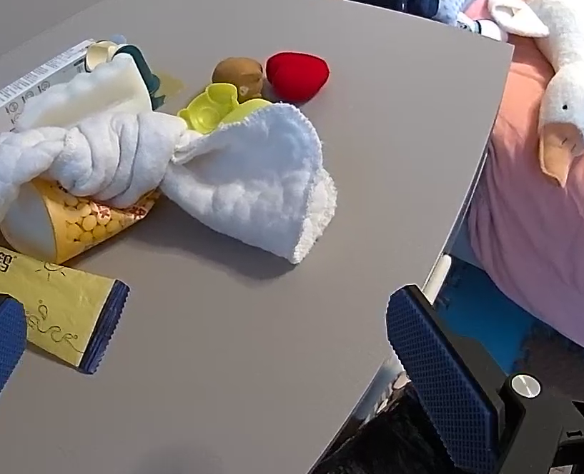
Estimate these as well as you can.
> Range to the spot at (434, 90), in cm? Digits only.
31.5
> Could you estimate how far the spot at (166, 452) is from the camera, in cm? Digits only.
16.1
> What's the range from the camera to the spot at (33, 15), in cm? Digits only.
40.7
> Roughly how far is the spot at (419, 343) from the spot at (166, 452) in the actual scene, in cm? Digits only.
11.8
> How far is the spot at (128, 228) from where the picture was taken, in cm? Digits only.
23.3
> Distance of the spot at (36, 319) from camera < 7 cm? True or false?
false
